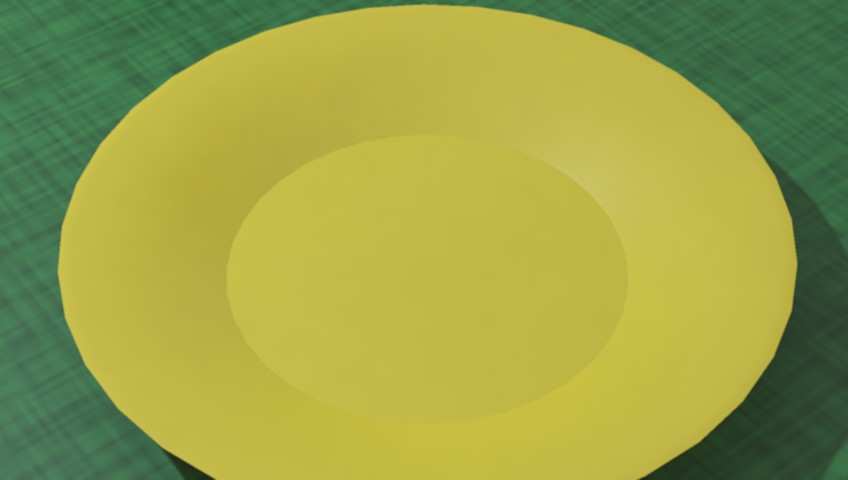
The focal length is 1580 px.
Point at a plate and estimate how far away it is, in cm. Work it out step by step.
Position in the image: (427, 254)
Endpoints: (61, 242), (793, 242)
Apparent size = 793 - 61 = 732 px
Actual size ≈ 16.9 cm
Distance from the camera = focal length · actual size / apparent size = 1580 · 16.9 / 732 = 36.5 cm
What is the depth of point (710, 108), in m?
0.398
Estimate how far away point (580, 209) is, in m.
0.393
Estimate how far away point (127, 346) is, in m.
0.346
